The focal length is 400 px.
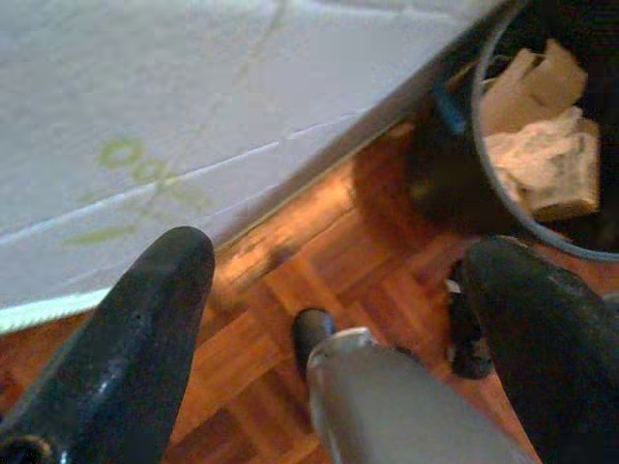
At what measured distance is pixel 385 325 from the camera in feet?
2.176

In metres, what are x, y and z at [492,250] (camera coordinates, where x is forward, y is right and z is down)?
(0.093, 0.044, 0.003)

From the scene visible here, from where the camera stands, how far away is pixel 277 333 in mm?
654

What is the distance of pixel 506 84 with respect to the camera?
19.47 inches

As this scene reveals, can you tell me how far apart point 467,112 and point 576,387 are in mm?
378

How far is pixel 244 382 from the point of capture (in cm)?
64.6

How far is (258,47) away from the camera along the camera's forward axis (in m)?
0.188

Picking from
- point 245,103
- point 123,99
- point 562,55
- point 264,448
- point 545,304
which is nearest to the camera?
point 545,304

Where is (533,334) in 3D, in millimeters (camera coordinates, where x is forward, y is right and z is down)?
(73, 42, 18)

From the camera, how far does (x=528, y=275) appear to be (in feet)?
0.255

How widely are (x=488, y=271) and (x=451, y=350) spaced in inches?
24.81

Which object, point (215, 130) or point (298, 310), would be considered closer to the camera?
point (215, 130)

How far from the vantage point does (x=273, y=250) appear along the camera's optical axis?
0.660m

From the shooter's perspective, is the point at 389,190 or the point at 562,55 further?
the point at 389,190

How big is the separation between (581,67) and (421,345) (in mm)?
469

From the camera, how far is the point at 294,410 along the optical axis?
0.648 meters

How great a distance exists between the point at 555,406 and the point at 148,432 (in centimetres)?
7.1

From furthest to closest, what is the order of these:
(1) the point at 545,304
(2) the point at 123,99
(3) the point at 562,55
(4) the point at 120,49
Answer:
(3) the point at 562,55 → (2) the point at 123,99 → (4) the point at 120,49 → (1) the point at 545,304

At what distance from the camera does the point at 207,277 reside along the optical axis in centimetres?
9.8

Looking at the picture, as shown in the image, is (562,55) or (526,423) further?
(562,55)

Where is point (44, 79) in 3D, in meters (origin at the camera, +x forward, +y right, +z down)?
(0.126, -0.085, -0.051)

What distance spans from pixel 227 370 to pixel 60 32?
23.83 inches

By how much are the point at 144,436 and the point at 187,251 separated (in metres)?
0.035
